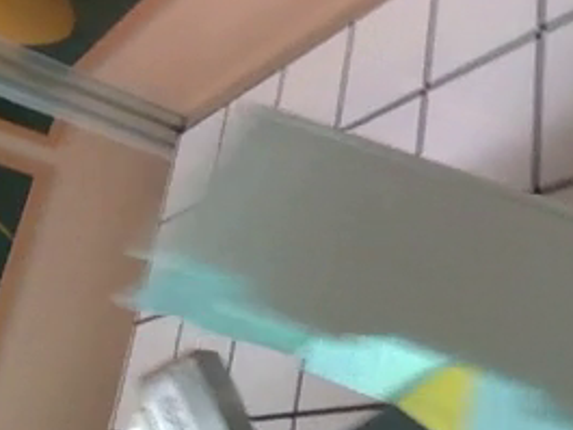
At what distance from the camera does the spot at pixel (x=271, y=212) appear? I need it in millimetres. 138
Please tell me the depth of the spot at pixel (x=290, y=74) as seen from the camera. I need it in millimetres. 723
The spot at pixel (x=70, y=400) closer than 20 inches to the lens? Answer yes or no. no
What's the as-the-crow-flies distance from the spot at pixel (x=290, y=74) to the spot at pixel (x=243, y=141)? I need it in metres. 0.589
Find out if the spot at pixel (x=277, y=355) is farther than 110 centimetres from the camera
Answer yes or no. no
